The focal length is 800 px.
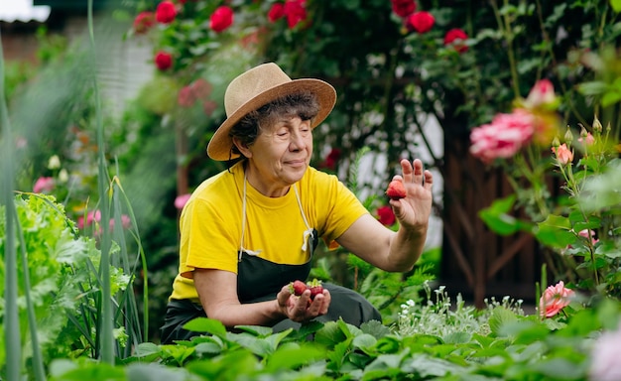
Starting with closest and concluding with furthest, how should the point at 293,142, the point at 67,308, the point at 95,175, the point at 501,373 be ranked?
the point at 501,373 → the point at 67,308 → the point at 293,142 → the point at 95,175

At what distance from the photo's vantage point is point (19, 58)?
387 inches

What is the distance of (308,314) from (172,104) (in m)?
3.20

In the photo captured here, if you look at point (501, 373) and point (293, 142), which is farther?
point (293, 142)

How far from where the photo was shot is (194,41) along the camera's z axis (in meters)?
4.44

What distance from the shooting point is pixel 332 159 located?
13.2 feet

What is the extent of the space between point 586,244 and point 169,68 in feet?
9.99

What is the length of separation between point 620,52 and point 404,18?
99cm

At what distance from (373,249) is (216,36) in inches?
96.4

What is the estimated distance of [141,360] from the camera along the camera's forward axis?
1797 millimetres

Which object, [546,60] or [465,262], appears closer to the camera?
[546,60]

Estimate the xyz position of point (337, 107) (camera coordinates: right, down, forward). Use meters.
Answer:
(0.14, -0.43, 4.20)

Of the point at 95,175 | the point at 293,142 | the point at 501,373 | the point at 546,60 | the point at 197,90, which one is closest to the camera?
the point at 501,373

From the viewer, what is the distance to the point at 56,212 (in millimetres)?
1873

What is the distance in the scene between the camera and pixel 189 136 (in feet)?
14.4

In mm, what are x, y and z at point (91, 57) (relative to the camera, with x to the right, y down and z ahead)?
(-411, -250, 1505)

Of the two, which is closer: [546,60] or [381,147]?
[546,60]

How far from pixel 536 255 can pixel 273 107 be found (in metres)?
3.02

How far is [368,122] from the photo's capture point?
4281 mm

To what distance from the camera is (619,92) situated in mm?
1260

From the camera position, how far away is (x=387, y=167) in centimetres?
415

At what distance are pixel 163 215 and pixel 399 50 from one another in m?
1.85

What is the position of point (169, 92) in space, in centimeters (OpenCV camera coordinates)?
(-84, -58, 479)
